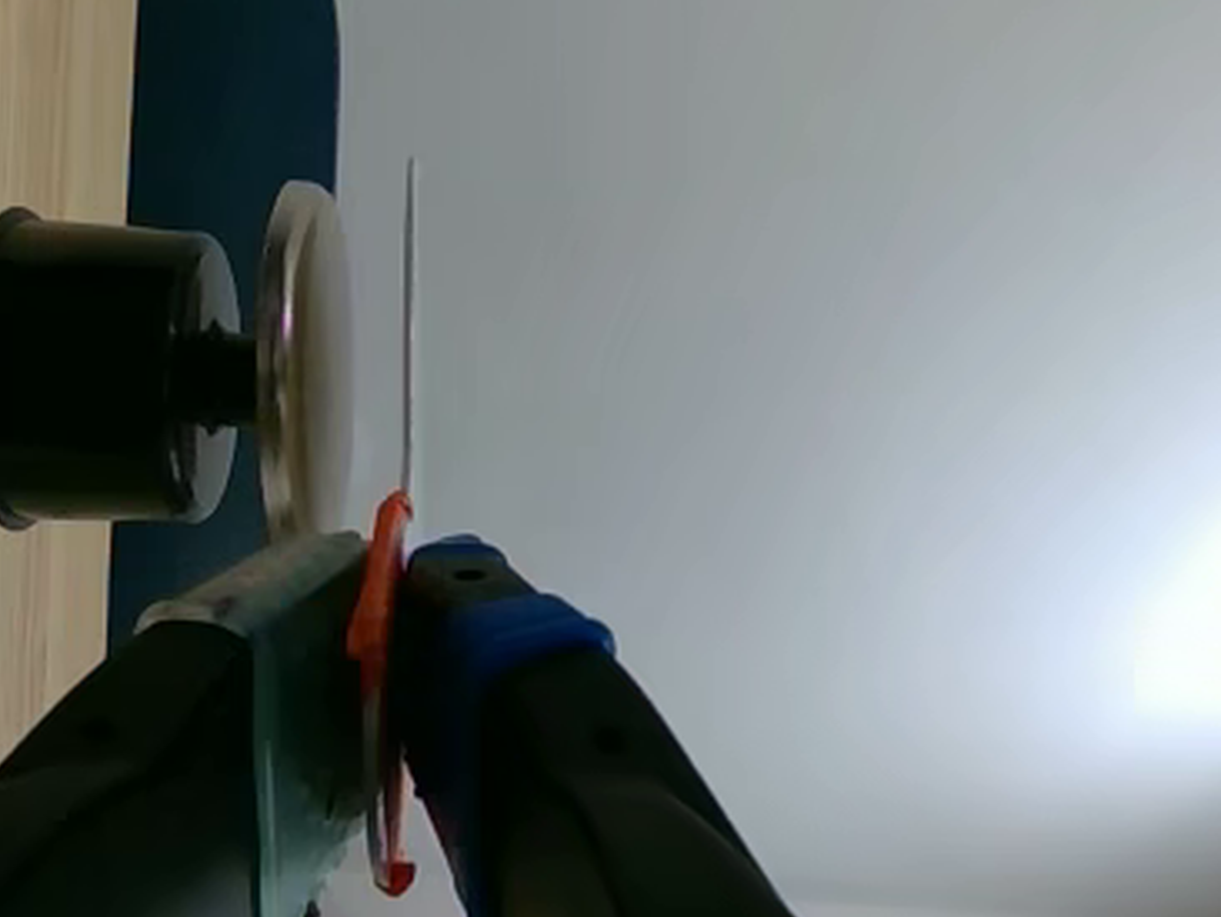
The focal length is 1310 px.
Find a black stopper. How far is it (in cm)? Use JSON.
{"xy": [105, 371], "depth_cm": 14.7}
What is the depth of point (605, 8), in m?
1.050
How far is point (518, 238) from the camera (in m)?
1.242
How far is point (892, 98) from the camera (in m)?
1.098
